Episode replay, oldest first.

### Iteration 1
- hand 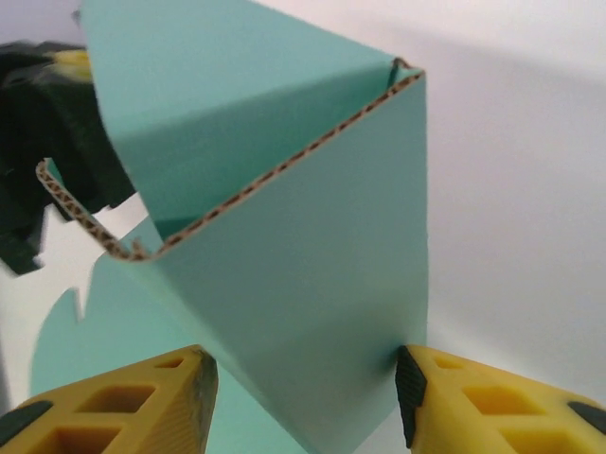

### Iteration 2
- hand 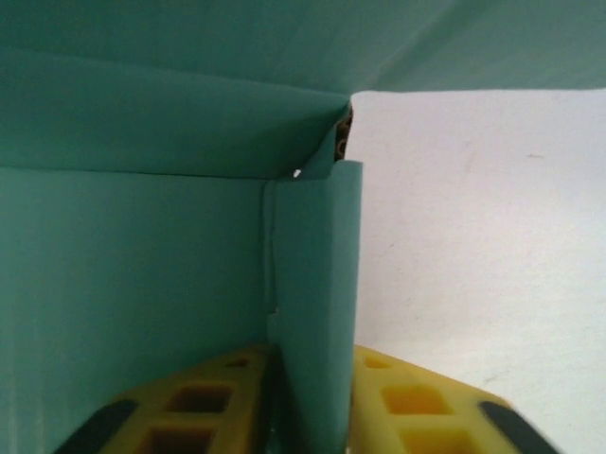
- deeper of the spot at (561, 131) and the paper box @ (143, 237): the spot at (561, 131)
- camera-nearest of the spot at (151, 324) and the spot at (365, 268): the spot at (151, 324)
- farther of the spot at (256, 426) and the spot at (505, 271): the spot at (505, 271)

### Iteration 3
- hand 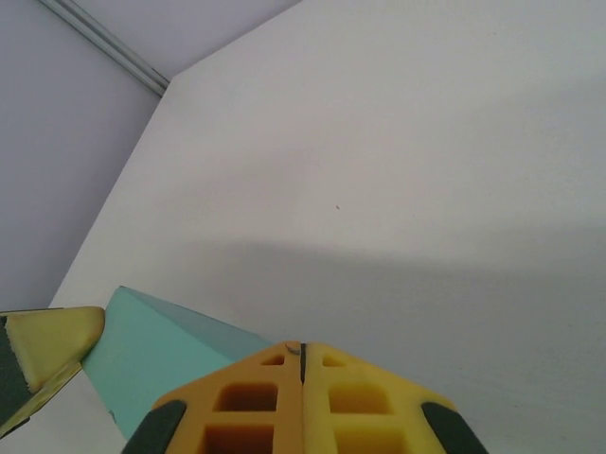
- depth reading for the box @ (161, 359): 145 mm
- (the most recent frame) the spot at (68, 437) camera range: 346 mm
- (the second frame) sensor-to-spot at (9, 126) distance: 65 mm
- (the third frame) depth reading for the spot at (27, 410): 168 mm
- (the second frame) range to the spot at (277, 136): 74 mm
